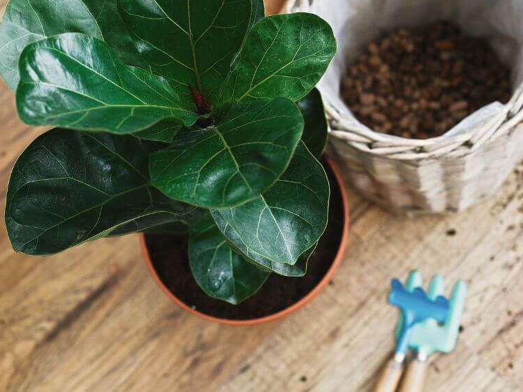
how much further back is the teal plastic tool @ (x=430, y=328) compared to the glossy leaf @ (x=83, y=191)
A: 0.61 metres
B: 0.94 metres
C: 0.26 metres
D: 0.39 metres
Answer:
C: 0.26 metres
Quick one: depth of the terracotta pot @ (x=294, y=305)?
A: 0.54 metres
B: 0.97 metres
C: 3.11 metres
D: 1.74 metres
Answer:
B: 0.97 metres
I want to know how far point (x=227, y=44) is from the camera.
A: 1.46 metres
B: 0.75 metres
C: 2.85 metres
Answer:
B: 0.75 metres
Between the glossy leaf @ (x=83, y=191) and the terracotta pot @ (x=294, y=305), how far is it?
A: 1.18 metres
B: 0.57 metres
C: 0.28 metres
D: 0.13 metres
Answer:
C: 0.28 metres
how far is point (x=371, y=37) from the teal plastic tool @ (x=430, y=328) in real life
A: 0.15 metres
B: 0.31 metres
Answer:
B: 0.31 metres
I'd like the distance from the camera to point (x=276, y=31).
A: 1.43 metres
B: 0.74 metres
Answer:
B: 0.74 metres
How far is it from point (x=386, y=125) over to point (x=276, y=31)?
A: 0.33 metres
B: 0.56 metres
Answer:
A: 0.33 metres
